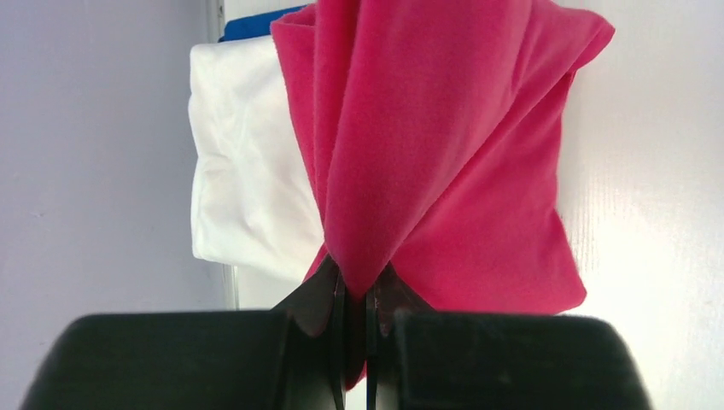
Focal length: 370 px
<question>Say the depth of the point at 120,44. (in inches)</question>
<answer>15.2 inches</answer>
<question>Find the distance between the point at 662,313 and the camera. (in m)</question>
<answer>0.257 meters</answer>
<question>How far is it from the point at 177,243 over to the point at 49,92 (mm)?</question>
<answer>203 millimeters</answer>
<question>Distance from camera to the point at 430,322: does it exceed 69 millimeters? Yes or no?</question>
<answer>no</answer>
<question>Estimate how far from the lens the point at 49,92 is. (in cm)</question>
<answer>33.6 centimeters</answer>
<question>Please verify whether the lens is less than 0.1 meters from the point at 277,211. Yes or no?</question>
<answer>no</answer>
